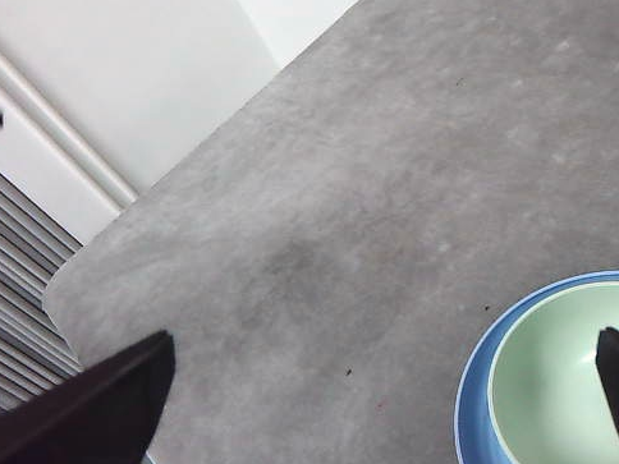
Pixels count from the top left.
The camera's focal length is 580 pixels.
### Looking at the gripper, is the bowl located at x=611, y=396 off to its left or its right?
[A] right
[B] left
[A]

